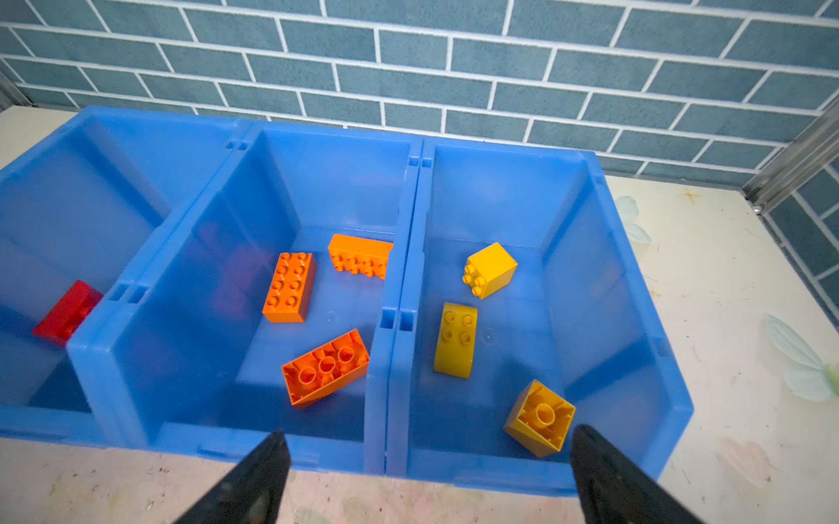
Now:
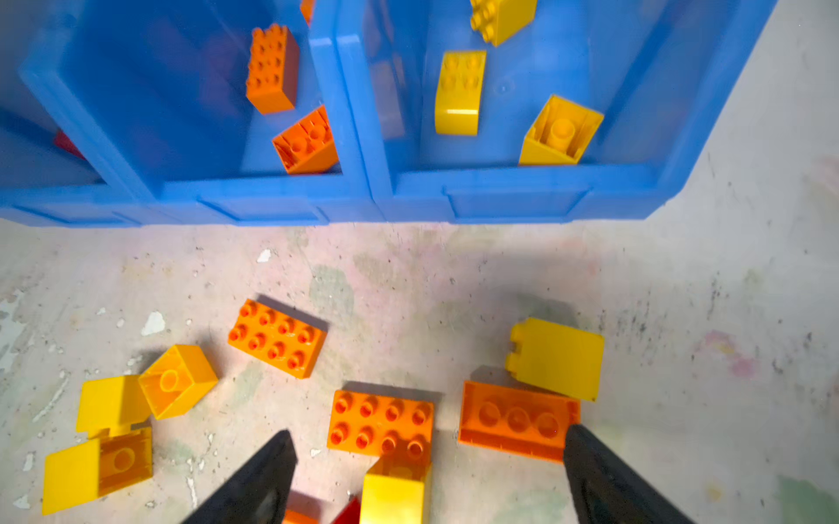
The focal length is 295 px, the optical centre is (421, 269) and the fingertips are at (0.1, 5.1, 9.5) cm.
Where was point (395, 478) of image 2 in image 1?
out of view
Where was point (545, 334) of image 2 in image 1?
out of view
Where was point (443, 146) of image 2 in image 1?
[439, 387]
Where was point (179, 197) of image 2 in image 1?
[175, 443]
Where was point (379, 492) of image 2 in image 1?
out of view
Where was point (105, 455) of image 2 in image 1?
out of view
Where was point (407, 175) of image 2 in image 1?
[421, 451]
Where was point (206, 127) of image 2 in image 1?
[218, 348]
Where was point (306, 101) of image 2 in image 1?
[316, 316]
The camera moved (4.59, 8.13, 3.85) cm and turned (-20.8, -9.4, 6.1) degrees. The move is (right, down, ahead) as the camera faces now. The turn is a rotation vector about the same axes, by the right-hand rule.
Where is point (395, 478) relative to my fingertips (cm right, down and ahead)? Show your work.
Match in image 1: out of view, so can't triangulate
Depth by eye ≈ 15.3 cm
Right of the camera ≈ -1.4 cm
Down from the camera ≈ 10.1 cm
Offset = (right, down, depth) - fingertips = (-1.4, 10.1, 15.3) - (0.1, 5.1, 9.5) = (-1.5, 5.0, 5.8) cm
If I closed now, would that point be between the fingertips? no
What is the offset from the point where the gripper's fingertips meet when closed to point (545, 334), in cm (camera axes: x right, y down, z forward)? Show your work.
Match in image 1: out of view, so can't triangulate
Depth by eye ≈ 16.0 cm
Right of the camera ≈ 6.7 cm
Down from the camera ≈ 3.2 cm
Offset = (right, down, depth) - fingertips = (6.7, 3.2, 16.0) - (0.1, 5.1, 9.5) = (6.6, -1.9, 6.5) cm
If I closed now, would that point be between the fingertips? no
